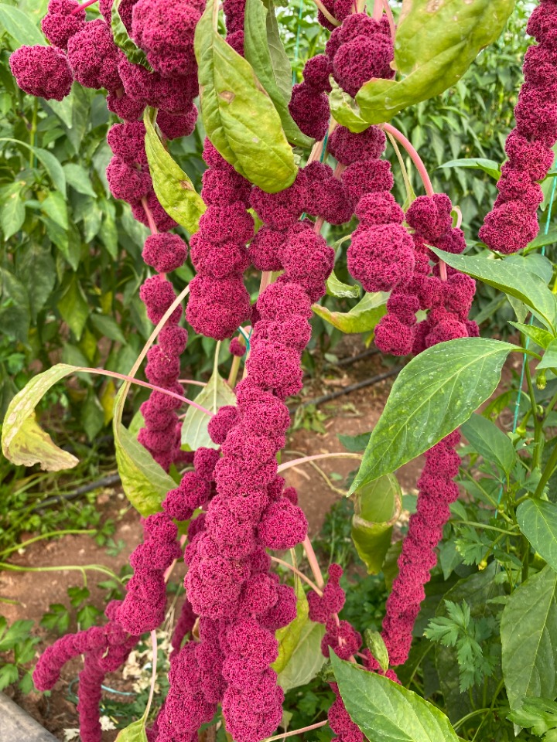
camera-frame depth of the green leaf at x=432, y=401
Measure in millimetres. 660 mm from the camera.
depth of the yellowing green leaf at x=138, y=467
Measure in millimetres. 817 mm from the camera.
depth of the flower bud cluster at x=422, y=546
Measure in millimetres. 767 mm from the camera.
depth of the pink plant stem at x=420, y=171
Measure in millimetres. 731 mm from the camera.
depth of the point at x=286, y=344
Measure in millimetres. 645 mm from the camera.
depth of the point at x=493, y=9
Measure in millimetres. 565 mm from the camera.
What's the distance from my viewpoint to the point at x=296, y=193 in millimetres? It's 672 mm away.
